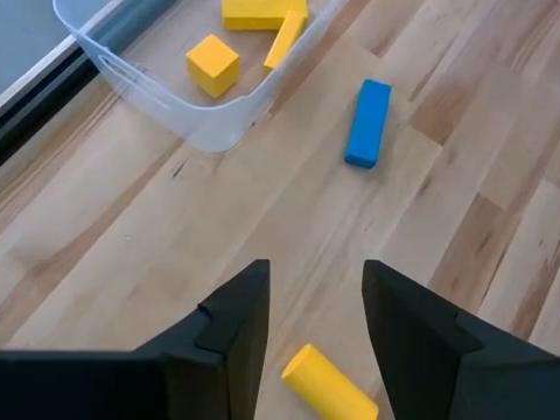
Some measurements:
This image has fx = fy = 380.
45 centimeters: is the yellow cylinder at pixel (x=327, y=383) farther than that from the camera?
Nope.
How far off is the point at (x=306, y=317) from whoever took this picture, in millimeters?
273 millimeters.
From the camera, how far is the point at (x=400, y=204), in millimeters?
306 millimeters.
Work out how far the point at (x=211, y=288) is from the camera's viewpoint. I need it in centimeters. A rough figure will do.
27 centimeters.
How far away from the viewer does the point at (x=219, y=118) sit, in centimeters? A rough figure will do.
25 centimeters.
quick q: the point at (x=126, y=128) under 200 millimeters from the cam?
Nope.
